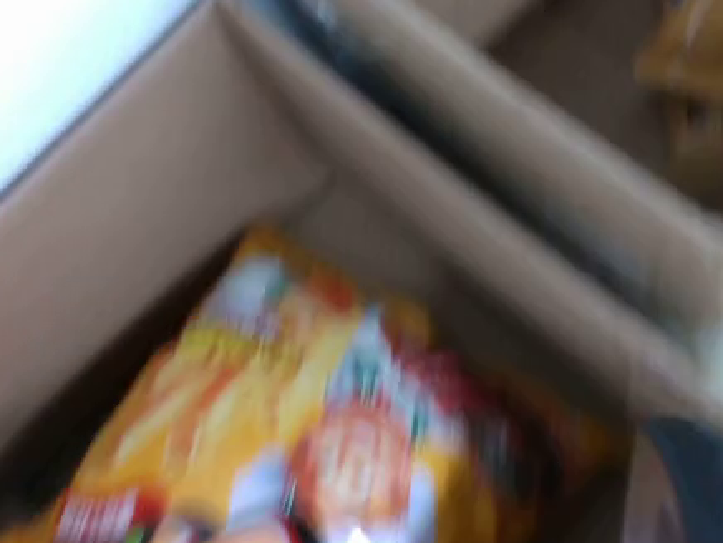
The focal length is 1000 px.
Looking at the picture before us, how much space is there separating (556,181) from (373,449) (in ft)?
0.349

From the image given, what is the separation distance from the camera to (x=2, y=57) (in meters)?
0.302

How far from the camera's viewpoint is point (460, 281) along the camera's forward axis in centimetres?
41.8

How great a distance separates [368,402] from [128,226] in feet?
0.371

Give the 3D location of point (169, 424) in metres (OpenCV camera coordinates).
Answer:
(-0.065, 0.052, 0.341)

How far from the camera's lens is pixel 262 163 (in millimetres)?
396

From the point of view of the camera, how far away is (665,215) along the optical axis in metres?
0.247

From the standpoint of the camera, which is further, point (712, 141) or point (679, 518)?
point (712, 141)

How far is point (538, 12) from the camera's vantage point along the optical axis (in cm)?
44.7

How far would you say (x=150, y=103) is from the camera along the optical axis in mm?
328

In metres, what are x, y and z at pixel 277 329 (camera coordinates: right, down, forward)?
(-0.030, 0.021, 0.356)

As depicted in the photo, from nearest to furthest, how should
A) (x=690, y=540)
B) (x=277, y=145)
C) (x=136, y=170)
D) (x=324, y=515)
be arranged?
(x=690, y=540) < (x=324, y=515) < (x=136, y=170) < (x=277, y=145)

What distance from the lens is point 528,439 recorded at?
36.0 centimetres

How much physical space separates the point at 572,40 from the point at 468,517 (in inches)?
8.61

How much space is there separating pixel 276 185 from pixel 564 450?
0.502 ft

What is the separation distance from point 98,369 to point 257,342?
10.1 centimetres

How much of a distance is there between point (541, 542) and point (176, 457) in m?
0.129

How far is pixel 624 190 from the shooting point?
0.254 m

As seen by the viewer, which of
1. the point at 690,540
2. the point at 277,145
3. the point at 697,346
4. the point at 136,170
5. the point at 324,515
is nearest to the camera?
the point at 690,540

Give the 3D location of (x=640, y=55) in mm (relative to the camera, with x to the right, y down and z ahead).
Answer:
(117, -91, 424)

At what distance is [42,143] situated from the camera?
1.095ft

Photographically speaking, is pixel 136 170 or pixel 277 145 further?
pixel 277 145

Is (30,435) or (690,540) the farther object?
(30,435)
